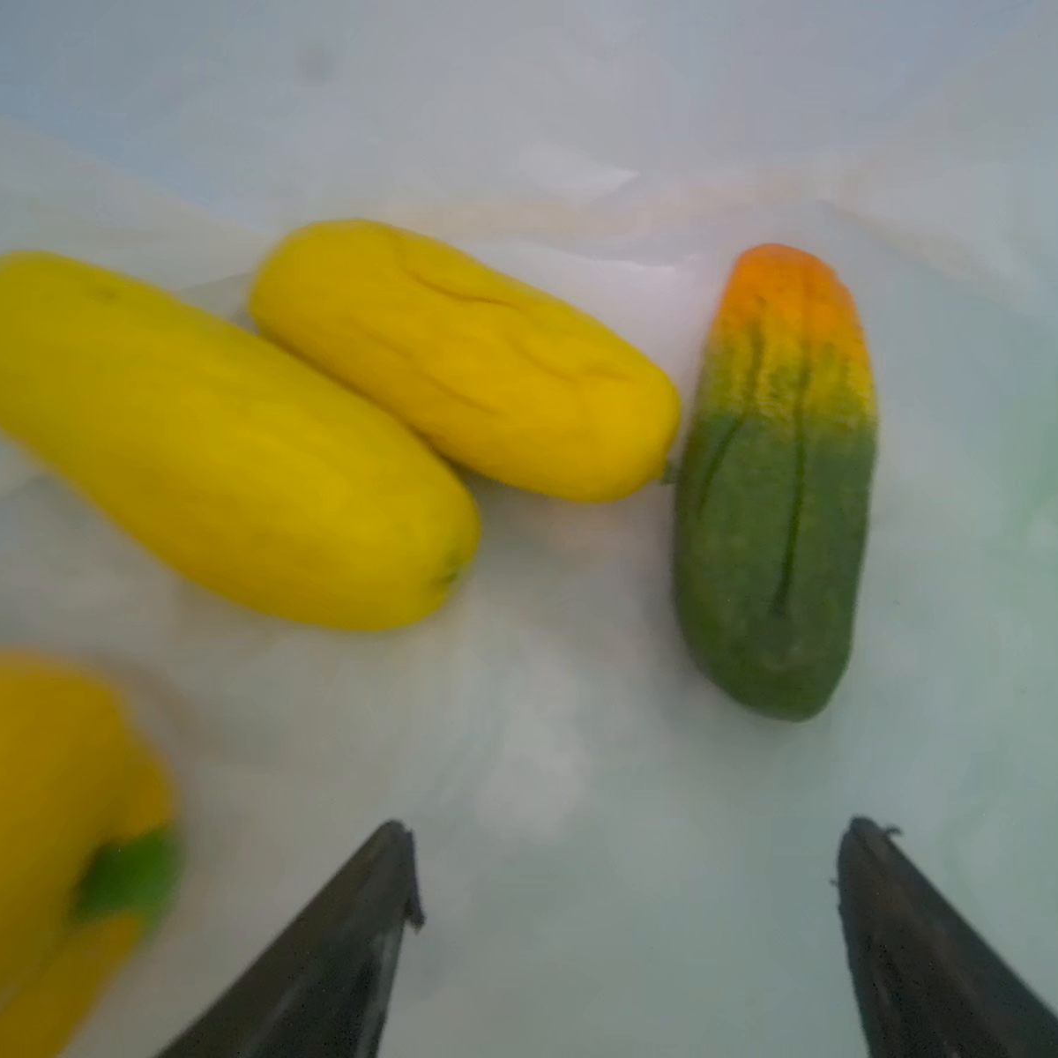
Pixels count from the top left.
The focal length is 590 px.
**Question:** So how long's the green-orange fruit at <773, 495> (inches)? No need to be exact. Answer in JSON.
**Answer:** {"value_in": 5}

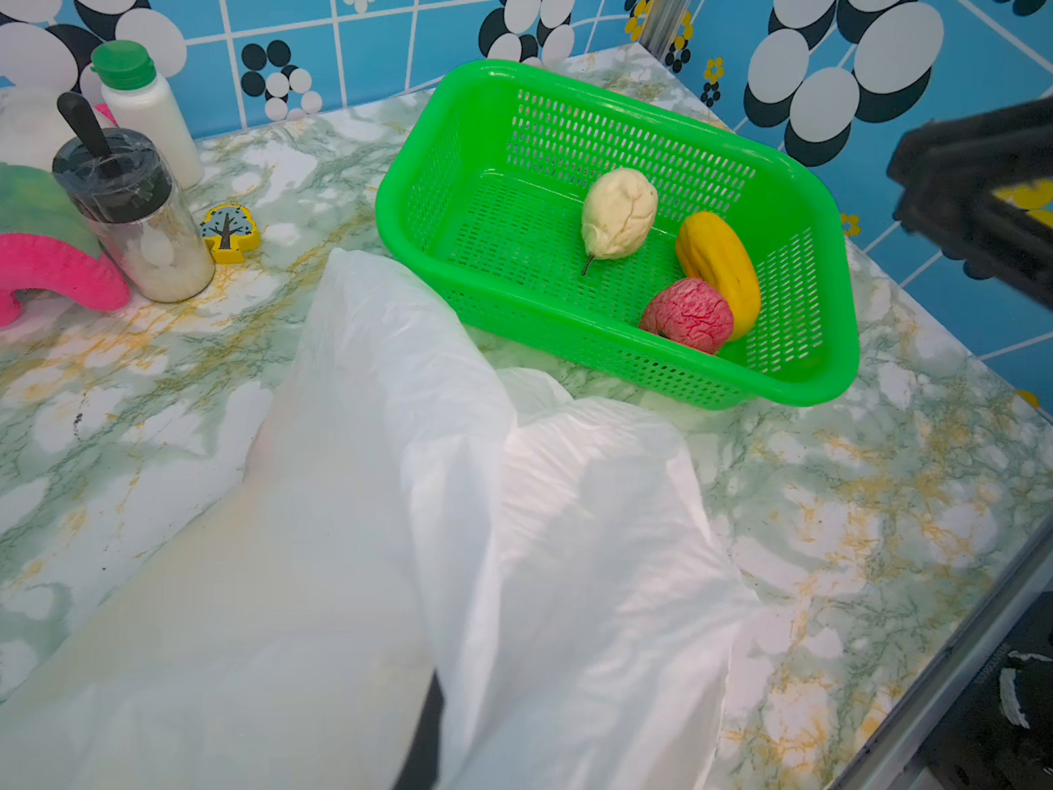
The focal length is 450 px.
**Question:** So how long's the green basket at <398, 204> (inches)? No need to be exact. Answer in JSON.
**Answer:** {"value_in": 15}

